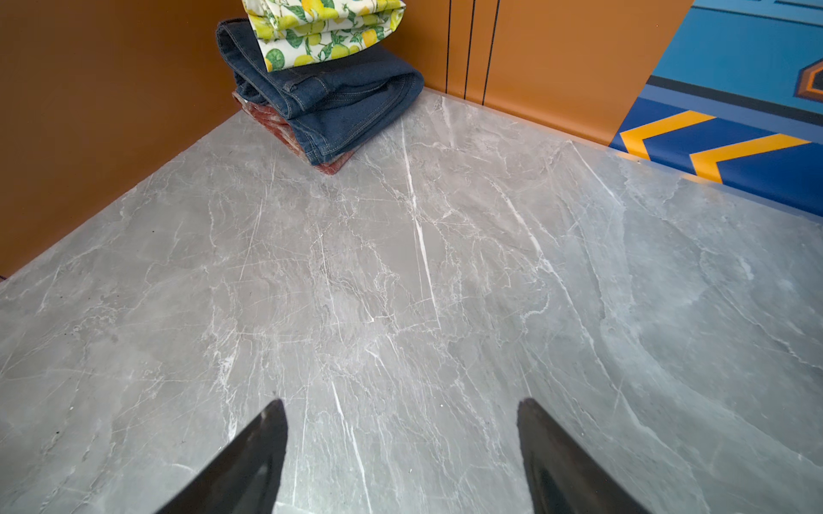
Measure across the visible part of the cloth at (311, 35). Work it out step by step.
Actual size: about 15.9 cm
Edge pixels: (255, 35), (388, 35)
Size in pixels = 388 - 255 = 133 px
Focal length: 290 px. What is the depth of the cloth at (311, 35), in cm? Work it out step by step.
Depth = focal length * actual size / size in pixels = 290 * 15.9 / 133 = 34.7 cm
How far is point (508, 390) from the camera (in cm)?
25.7
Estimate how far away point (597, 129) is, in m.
0.42
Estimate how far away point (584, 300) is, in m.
0.29
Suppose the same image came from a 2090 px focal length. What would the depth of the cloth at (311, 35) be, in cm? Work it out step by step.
Depth = focal length * actual size / size in pixels = 2090 * 15.9 / 133 = 249.9 cm
